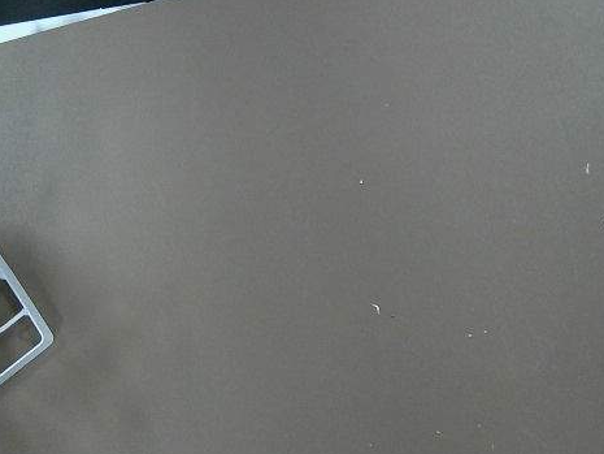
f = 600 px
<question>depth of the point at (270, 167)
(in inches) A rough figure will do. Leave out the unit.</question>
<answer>17</answer>
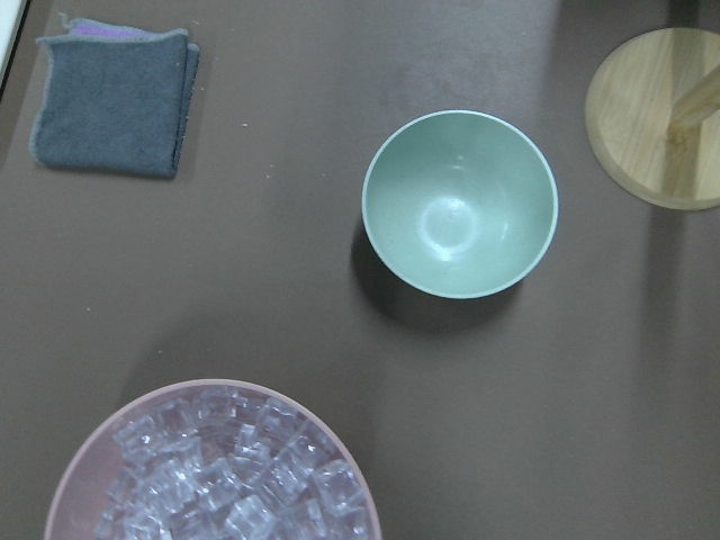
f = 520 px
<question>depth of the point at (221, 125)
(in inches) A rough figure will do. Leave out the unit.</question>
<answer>17</answer>
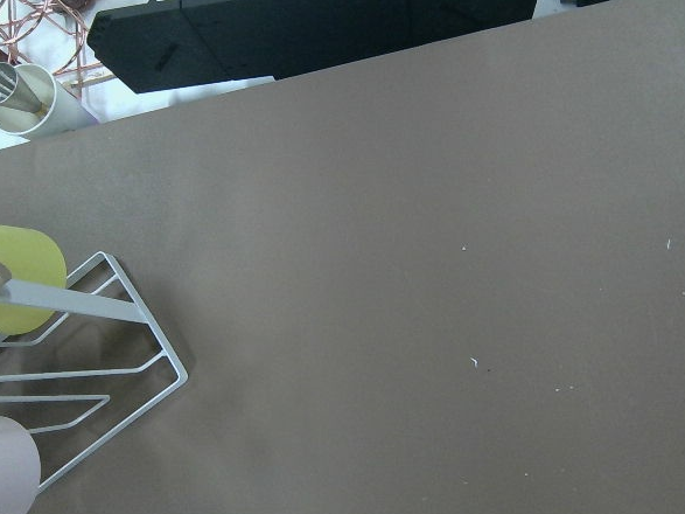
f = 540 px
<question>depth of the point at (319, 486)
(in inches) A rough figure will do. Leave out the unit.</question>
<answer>16</answer>
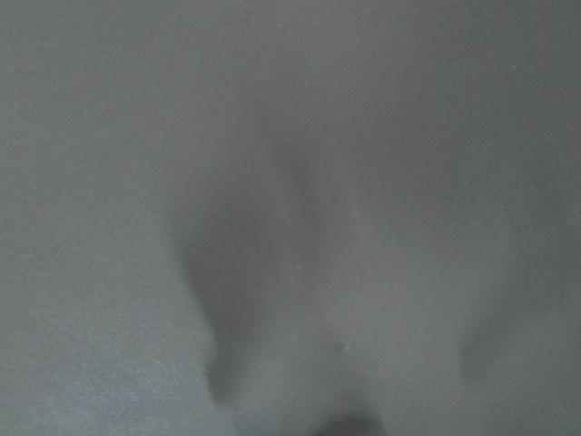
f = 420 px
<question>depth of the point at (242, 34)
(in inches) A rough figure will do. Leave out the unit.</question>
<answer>5</answer>
